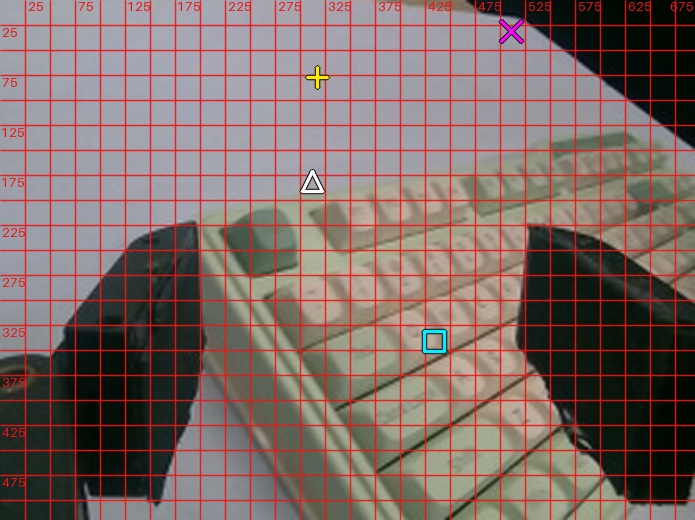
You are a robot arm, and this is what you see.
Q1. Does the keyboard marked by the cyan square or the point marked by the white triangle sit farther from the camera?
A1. the point marked by the white triangle

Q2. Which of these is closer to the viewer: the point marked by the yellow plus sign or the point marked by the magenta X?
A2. the point marked by the yellow plus sign

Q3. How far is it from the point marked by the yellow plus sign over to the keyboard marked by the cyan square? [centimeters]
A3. 22.2 centimetres

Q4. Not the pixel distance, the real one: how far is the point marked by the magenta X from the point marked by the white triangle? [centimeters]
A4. 43.6 centimetres

